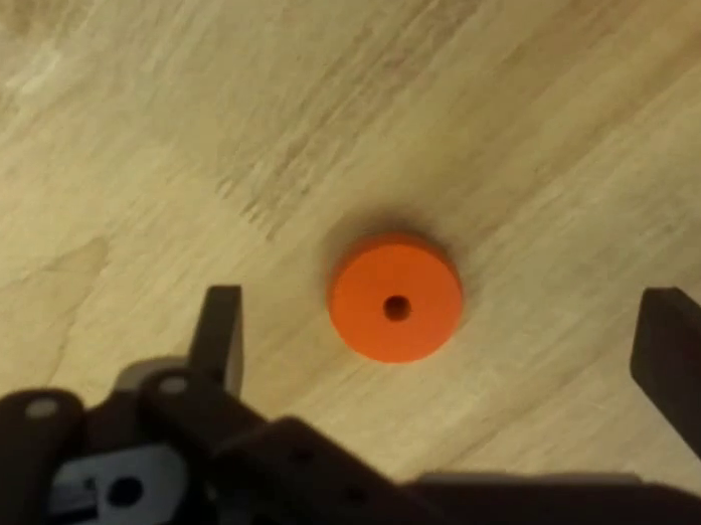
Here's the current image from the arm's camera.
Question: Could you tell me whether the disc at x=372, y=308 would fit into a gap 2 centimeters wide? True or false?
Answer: false

